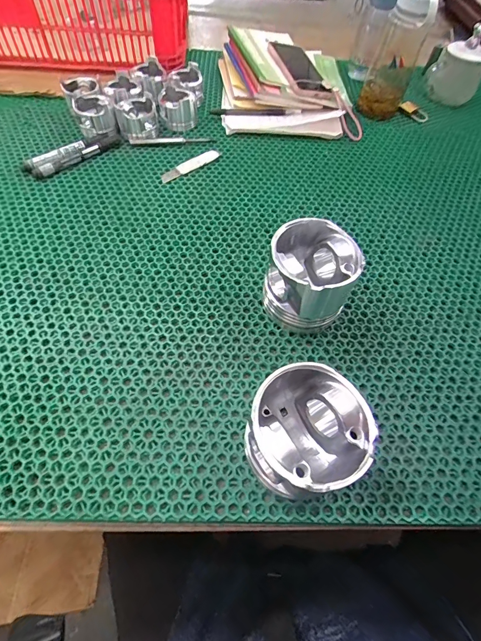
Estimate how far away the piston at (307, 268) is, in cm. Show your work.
Endpoints: (313, 217), (313, 332)
True size ≈ 12.7 cm
Apparent size = 332 - 217 = 115 px
Focal length ≈ 340 px
Depth = focal length · true size / apparent size = 340 · 12.7 / 115 = 37.5 cm
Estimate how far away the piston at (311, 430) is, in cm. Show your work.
Endpoints: (302, 362), (302, 499)
True size ≈ 11.8 cm
Apparent size = 499 - 362 = 137 px
Depth = focal length · true size / apparent size = 340 · 11.8 / 137 = 29.3 cm
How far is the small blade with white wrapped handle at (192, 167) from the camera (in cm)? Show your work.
Endpoints: (161, 179), (218, 152)
True size ≈ 10.2 cm
Apparent size = √((218 - 161)² + (179 - 152)²) = 63 px
Depth = focal length · true size / apparent size = 340 · 10.2 / 63 = 55.0 cm
